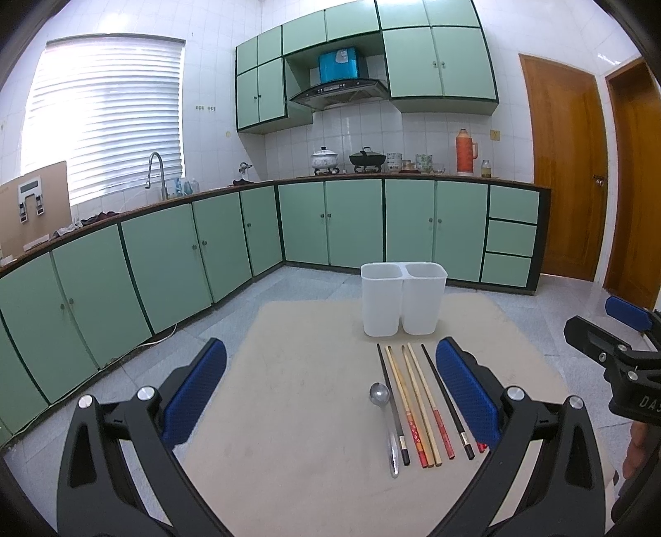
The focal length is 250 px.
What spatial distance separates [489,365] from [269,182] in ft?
6.738

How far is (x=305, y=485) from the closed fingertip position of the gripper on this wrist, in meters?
0.213

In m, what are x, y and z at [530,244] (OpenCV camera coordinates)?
(1.341, -0.177, 1.325)

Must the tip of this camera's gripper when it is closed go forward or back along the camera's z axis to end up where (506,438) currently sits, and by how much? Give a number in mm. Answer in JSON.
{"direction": "back", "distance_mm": 84}

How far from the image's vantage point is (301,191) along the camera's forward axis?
6.530 feet

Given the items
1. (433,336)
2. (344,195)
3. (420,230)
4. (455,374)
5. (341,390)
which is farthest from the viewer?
(344,195)

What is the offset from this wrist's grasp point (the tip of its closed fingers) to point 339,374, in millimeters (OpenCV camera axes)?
(11, 128, 246)

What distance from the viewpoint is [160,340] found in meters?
1.242

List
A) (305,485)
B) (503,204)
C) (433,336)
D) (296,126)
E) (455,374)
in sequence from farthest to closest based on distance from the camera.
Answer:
1. (296,126)
2. (503,204)
3. (433,336)
4. (305,485)
5. (455,374)

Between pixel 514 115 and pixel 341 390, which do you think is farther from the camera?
pixel 514 115

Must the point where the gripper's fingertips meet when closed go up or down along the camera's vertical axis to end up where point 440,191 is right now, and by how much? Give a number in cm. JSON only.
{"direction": "up", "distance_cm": 55.8}

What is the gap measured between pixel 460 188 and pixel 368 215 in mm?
690

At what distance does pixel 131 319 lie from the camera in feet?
3.479

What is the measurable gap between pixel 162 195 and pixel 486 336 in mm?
2065

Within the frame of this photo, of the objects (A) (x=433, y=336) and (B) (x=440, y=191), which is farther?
(B) (x=440, y=191)

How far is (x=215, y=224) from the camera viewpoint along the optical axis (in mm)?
1539

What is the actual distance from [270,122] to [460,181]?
68.63 inches

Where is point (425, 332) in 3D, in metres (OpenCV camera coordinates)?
(0.176, 0.116, 0.448)

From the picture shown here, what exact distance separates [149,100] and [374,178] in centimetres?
192.0

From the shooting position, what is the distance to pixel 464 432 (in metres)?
0.240

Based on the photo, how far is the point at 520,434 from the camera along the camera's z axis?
45 mm

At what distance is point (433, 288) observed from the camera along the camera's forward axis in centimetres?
40.6

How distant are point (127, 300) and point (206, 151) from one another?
1516 mm

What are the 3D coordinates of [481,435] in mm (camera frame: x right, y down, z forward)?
(51, 57, 63)

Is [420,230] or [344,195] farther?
[344,195]

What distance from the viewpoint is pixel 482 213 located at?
1426 millimetres

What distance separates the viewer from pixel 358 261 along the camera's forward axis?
1996 mm
